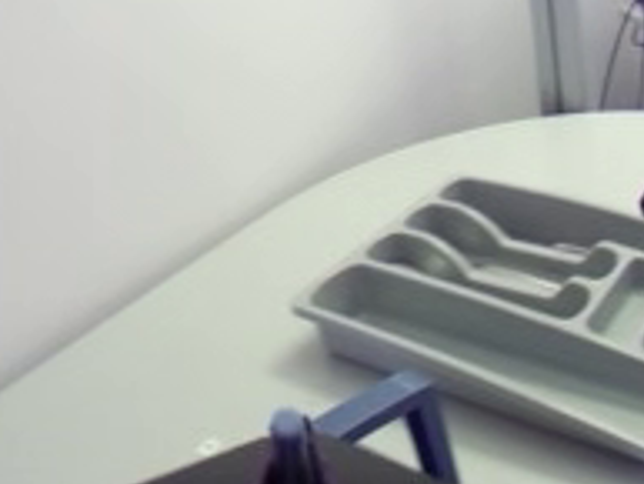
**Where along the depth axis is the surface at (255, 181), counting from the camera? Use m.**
Somewhere near 0.987 m.

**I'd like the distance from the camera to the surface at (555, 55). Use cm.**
106.9 cm.

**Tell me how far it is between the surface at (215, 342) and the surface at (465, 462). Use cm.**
Somewhere around 30.4 cm.

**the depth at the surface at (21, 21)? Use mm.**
The camera is 697 mm from the surface at (21, 21).

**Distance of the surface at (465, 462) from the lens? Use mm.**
It's roughly 544 mm from the lens.

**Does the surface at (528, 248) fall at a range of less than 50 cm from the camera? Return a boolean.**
false

